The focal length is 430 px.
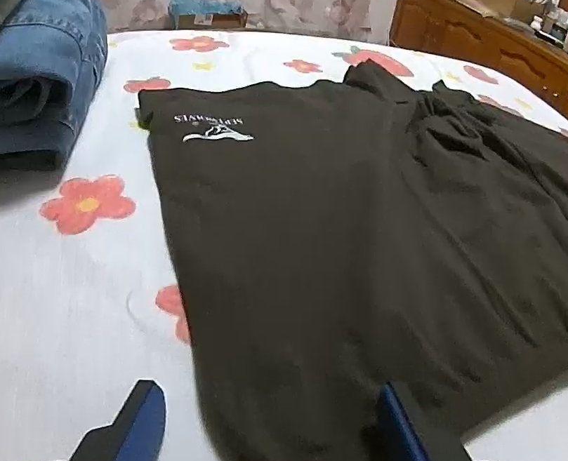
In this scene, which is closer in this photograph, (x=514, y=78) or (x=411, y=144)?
(x=411, y=144)

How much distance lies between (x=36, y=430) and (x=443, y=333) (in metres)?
0.140

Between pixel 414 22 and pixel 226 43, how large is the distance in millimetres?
1940

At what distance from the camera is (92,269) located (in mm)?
154

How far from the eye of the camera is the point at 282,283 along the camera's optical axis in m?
0.158

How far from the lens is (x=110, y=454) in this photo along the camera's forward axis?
0.248ft

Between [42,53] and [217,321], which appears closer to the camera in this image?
[217,321]

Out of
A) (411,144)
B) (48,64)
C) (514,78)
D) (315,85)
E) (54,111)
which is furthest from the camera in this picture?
(514,78)

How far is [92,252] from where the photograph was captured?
0.527ft

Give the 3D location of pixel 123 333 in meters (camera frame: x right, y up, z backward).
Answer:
(-0.053, -0.033, -0.135)

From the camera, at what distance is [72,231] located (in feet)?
0.551

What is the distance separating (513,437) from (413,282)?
0.071 m

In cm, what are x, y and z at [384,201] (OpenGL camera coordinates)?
(4.7, 1.5, -20.3)

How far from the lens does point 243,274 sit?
16.0 cm

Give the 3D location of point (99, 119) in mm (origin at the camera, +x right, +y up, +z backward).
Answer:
(-111, 70, -243)

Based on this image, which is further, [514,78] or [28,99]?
[514,78]

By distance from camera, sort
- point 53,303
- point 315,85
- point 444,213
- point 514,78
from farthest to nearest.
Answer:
point 514,78 → point 315,85 → point 444,213 → point 53,303

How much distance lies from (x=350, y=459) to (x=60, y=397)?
0.291 feet

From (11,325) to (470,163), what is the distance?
0.811 feet

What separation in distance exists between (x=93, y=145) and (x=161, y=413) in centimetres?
16.4

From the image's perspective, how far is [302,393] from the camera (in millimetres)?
124

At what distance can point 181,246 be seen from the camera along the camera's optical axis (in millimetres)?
167

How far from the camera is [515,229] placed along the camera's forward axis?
208 mm
